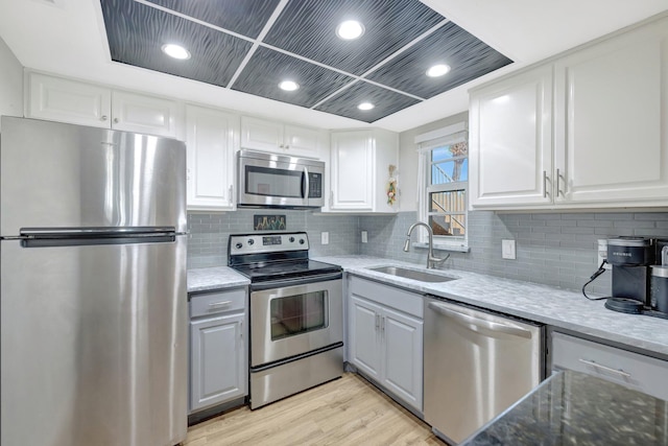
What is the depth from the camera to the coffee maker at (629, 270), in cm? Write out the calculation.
Edges: (632, 236), (627, 312)
Real size parallel to the image plane: about 35.3 cm
Apparent size = sqrt((632 - 627)^2 + (312 - 236)^2) = 76 px
Focal length: about 290 px
Distance from the camera = focal length * real size / apparent size = 290 * 35.3 / 76 = 134.7 cm
